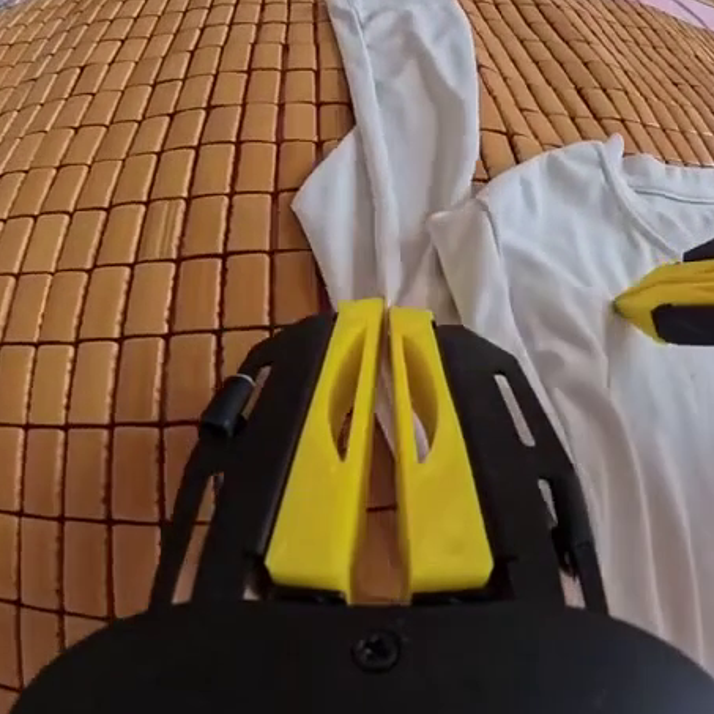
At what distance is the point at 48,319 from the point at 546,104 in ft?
0.971

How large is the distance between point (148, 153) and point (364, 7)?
18.8cm

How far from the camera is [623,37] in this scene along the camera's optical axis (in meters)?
0.294

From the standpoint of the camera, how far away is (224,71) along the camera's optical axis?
0.227 metres

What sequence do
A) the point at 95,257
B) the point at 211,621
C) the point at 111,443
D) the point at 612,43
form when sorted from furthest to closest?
1. the point at 612,43
2. the point at 95,257
3. the point at 111,443
4. the point at 211,621

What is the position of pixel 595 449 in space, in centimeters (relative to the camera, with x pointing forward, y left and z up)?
(15.0, -8.8, -3.7)

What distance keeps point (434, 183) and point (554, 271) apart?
0.067 meters

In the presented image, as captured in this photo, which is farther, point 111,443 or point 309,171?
point 309,171

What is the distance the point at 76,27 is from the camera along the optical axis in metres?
0.254

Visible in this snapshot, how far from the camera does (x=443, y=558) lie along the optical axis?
0.065 meters

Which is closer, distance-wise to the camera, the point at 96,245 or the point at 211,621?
the point at 211,621

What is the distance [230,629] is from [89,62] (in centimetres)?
34.3

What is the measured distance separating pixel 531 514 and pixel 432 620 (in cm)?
2.7

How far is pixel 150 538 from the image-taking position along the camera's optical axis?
0.447 feet

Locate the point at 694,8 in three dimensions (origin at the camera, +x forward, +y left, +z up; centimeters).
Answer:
(37.8, -47.2, 47.9)

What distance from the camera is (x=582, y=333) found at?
168 millimetres

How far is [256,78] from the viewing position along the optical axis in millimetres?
225

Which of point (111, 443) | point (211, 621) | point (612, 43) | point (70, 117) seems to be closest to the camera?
point (211, 621)

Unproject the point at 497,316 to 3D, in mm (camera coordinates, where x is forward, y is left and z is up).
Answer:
(166, -54, 15)

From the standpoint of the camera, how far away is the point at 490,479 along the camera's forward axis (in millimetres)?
75

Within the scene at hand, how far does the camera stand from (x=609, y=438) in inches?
5.99

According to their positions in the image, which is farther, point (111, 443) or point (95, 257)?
point (95, 257)

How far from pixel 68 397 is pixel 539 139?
263 mm
